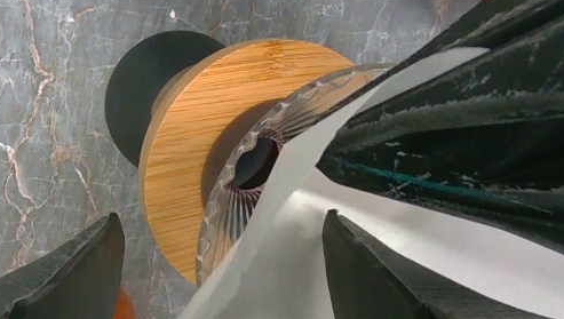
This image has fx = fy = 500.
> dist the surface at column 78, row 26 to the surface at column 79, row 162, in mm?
80 mm
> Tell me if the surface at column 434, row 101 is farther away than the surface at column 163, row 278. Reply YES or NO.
NO
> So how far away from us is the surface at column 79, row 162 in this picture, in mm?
287 mm
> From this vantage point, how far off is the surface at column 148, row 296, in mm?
335 mm
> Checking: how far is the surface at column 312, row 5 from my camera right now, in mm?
328 mm
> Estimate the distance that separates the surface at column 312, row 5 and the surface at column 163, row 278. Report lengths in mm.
210 mm
